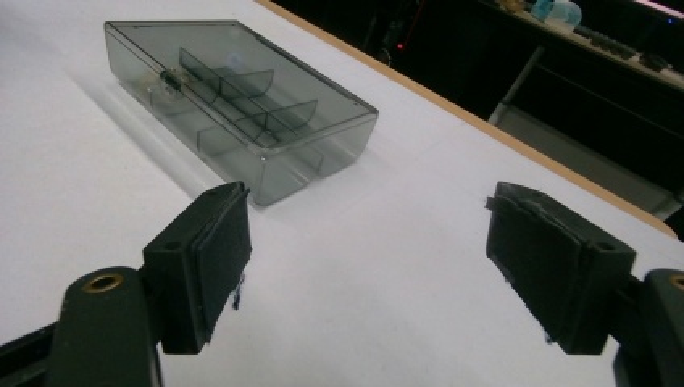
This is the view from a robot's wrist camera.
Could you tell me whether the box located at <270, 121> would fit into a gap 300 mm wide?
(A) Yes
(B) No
(A) Yes
